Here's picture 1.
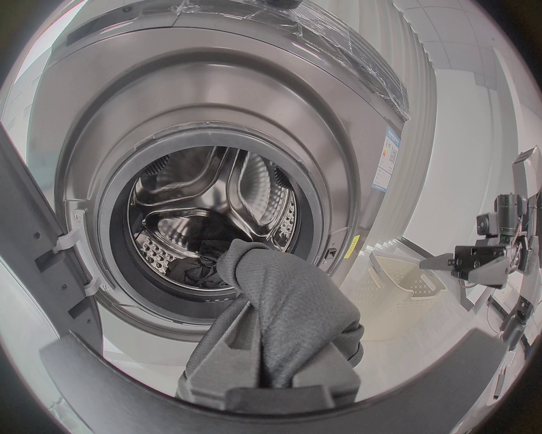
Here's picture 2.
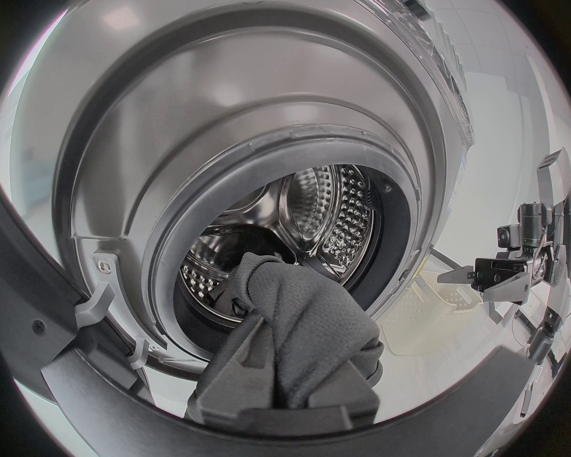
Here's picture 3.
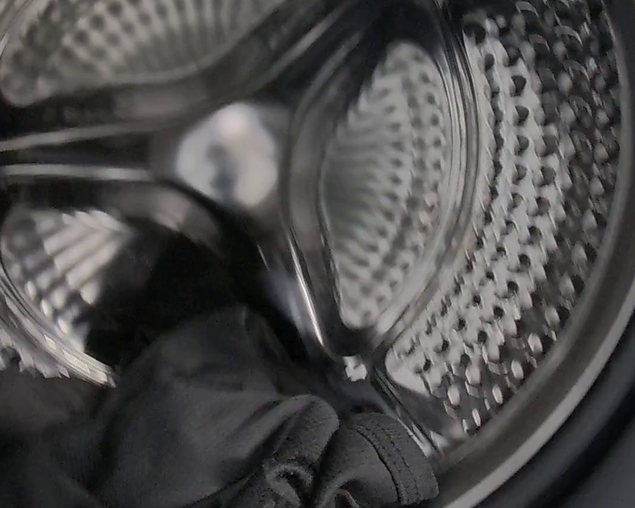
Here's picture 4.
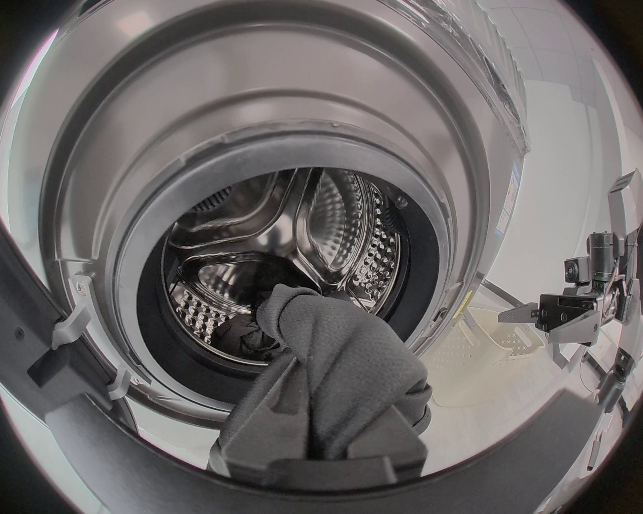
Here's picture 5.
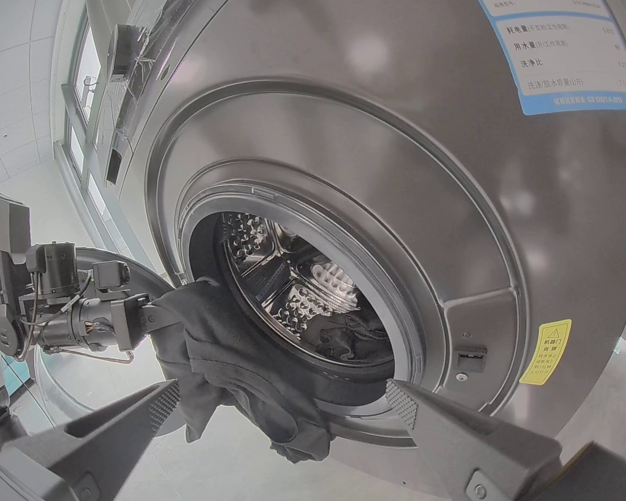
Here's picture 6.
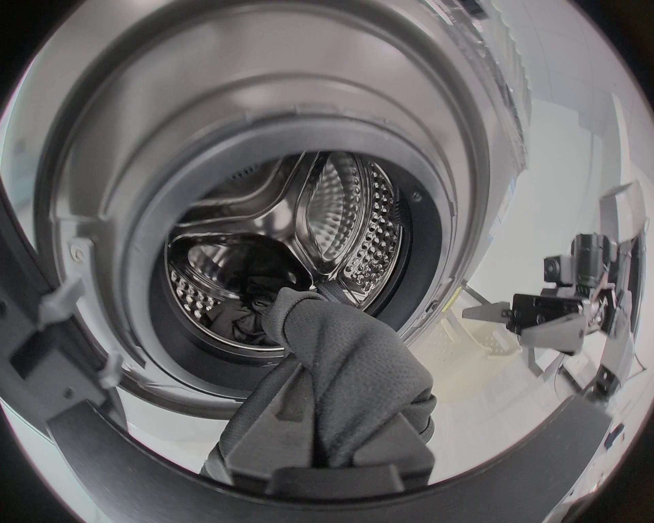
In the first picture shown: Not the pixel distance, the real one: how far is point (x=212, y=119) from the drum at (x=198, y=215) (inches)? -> Estimated: 14.4 inches.
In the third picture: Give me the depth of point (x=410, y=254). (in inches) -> Point (x=410, y=254) sits about 13.2 inches away.
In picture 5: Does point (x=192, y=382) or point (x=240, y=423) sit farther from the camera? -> Point (x=240, y=423).
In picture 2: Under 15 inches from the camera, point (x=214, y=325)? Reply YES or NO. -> YES
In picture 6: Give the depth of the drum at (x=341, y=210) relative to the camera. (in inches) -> Its depth is about 18.2 inches.
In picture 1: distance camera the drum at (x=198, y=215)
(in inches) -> Maybe 16.7 inches.
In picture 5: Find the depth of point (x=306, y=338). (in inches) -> Looks like 16.1 inches.
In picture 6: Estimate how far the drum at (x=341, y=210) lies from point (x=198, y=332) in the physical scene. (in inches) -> Around 16.1 inches.
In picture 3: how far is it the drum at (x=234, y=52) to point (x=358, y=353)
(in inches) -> Around 12.2 inches, point to point.
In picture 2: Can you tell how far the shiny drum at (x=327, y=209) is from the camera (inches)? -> Estimated at 19.2 inches.
